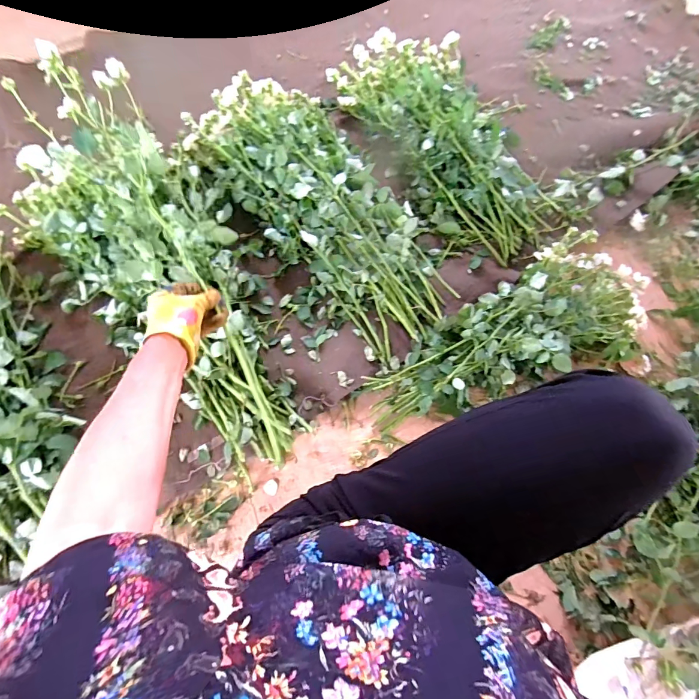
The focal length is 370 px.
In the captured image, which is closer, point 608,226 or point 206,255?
point 206,255

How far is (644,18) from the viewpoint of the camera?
3.367ft

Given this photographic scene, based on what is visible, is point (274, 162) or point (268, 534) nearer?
point (268, 534)

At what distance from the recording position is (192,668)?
14.2 centimetres

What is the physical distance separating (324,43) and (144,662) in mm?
1270

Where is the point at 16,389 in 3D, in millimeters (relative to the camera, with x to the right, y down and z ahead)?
(-529, 63, 592)

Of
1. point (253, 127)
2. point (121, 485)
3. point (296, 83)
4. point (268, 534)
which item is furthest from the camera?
point (296, 83)

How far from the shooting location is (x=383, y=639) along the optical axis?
171 mm

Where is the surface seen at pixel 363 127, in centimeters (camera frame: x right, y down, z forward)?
(3.3, -52.0, 87.5)

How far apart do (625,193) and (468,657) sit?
964 mm

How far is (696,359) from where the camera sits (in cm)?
70.0

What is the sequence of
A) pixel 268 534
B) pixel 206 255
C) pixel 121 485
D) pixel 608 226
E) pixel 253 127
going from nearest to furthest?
pixel 121 485 < pixel 268 534 < pixel 206 255 < pixel 253 127 < pixel 608 226

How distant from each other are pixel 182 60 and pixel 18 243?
0.644 meters

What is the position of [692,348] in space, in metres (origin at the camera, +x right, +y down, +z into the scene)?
(0.648, -0.003, 0.705)

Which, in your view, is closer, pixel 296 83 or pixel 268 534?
pixel 268 534

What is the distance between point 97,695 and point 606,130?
1.209 m

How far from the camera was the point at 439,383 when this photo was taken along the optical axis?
25.12 inches

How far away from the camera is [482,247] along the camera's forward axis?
2.553ft

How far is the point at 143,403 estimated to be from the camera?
37.0cm

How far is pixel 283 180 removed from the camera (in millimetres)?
731

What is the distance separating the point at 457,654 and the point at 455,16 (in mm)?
1395

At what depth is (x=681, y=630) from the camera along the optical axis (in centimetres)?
57.3

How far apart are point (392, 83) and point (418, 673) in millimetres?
1018
